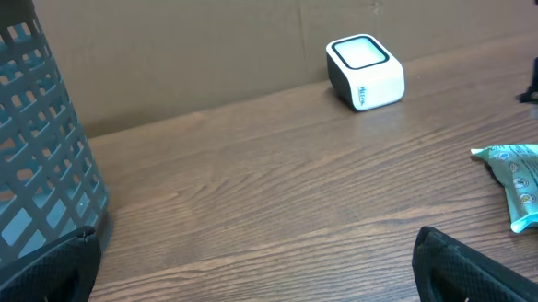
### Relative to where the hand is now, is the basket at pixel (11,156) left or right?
left

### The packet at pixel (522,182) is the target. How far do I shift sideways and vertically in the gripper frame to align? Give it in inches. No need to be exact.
right: 10 in, then down: 3 in

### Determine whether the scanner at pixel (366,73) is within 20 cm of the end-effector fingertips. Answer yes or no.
no

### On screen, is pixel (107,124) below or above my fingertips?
above

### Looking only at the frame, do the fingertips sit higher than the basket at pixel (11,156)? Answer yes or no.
no

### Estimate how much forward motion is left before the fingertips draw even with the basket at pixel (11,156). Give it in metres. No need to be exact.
0.13 m

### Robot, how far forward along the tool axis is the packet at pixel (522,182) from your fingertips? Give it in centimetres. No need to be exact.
15 cm

